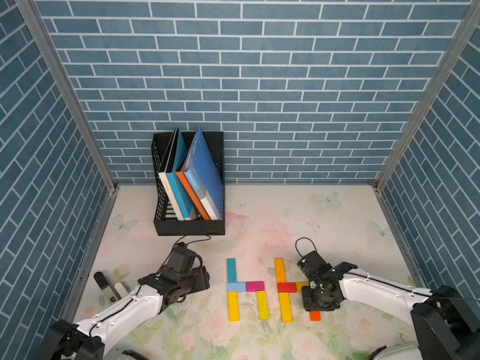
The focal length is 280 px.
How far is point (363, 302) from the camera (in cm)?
59.8
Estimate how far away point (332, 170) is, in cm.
123.1
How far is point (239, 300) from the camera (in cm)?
90.5
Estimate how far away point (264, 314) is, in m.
0.869
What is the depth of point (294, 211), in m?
1.150
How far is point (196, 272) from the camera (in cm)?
79.9
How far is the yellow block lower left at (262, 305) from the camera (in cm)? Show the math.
Real span ≈ 9.4 cm
Edges: (261, 290), (264, 320)
Span in pixels = √((264 - 261)² + (320 - 290)²) = 30 px
Depth = focal length × real span / span in pixels = 280 × 9.4 / 30 = 87.7 cm
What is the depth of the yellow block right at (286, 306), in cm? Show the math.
Real span ≈ 9.3 cm
Edges: (284, 291), (287, 322)
Span in pixels = √((287 - 284)² + (322 - 291)²) = 31 px
Depth = focal length × real span / span in pixels = 280 × 9.3 / 31 = 84.0 cm
